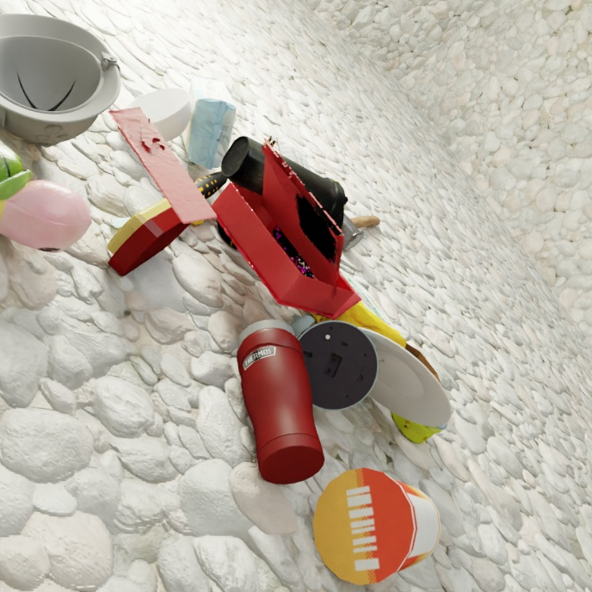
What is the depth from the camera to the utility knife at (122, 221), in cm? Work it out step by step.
Opposite edges: (110, 222), (204, 222)
Physical size across the line of sight ≈ 13.4 cm
Size in the image = 204 - 110 = 94 px
Focal length ≈ 790 px
Depth = focal length × physical size / size in the image = 790 × 13.4 / 94 = 112.6 cm
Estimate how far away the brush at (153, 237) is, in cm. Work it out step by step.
Opposite edges: (108, 264), (174, 210)
Physical size across the line of sight ≈ 10.8 cm
Size in the image = √((174 - 108)² + (264 - 210)²) = 85 px
Depth = focal length × physical size / size in the image = 790 × 10.8 / 85 = 100.4 cm
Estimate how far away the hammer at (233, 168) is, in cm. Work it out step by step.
Opposite edges: (195, 180), (262, 180)
Physical size across the line of sight ≈ 10.9 cm
Size in the image = 262 - 195 = 67 px
Depth = focal length × physical size / size in the image = 790 × 10.9 / 67 = 128.5 cm
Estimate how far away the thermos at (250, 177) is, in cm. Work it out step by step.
Opposite edges: (225, 153), (343, 207)
Physical size across the line of sight ≈ 20.7 cm
Size in the image = √((343 - 225)² + (207 - 153)²) = 130 px
Depth = focal length × physical size / size in the image = 790 × 20.7 / 130 = 125.8 cm
